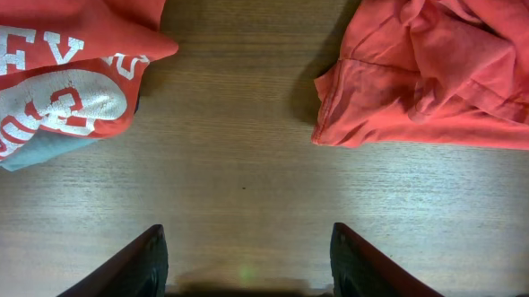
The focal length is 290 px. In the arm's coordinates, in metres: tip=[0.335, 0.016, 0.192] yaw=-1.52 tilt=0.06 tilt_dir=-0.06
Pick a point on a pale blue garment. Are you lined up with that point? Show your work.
Pale blue garment: pixel (47, 144)
Spot straight below the gripper: (249, 90)
Error right in the image ≈ -0.160 m
Error up in the image ≈ -0.028 m
Image right, in the arm's axes = (cos(yaw), sin(yaw)) = (cos(-1.52), sin(-1.52)) = (0.051, -0.999)
Image up, in the arm's axes = (-sin(yaw), cos(yaw)) = (0.999, 0.051)
Move = error right × image right + error up × image up = -0.160 × (0.051, -0.999) + (-0.028) × (0.999, 0.051) = (-0.036, 0.158) m
Target = tip + move = (0.335, 0.016) + (-0.036, 0.158) = (0.299, 0.174) m
Length of the move = √((-0.036)² + 0.158²) = 0.162 m
Lined up (within 0.02 m)? 0.162 ≥ 0.02, so no
